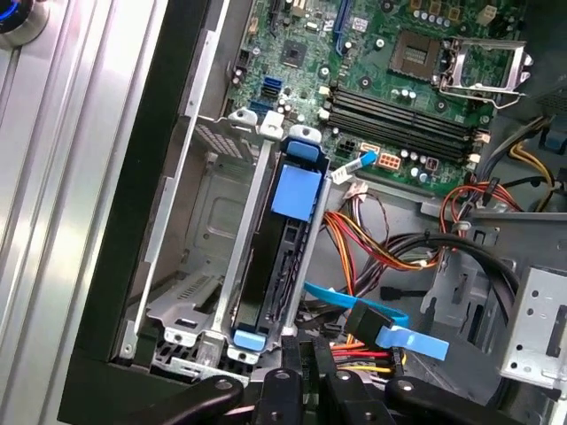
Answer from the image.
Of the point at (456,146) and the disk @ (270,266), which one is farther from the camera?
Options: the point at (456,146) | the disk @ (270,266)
the point at (456,146)
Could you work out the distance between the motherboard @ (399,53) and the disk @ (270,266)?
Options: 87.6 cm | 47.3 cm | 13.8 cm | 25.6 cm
25.6 cm
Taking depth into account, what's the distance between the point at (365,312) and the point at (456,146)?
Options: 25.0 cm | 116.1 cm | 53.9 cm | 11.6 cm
25.0 cm
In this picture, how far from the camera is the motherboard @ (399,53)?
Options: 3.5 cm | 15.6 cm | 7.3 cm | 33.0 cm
33.0 cm
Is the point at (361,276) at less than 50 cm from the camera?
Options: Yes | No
Yes
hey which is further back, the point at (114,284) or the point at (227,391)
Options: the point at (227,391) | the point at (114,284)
the point at (114,284)
